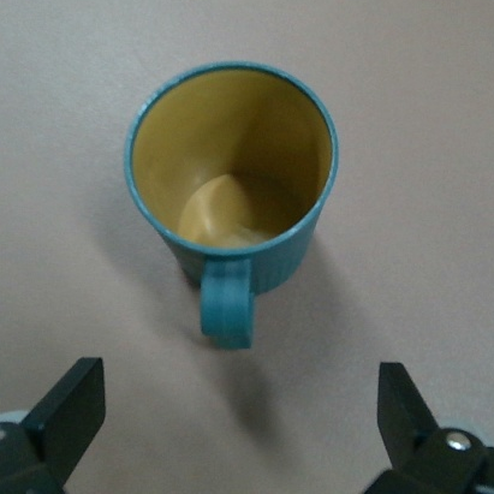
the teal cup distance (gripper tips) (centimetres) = 13
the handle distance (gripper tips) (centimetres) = 4
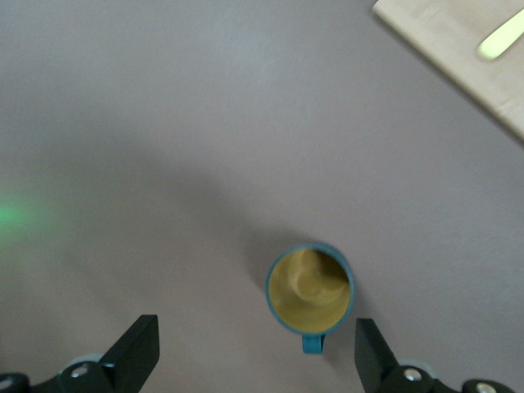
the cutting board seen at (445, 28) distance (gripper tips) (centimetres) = 38
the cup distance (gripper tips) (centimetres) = 23
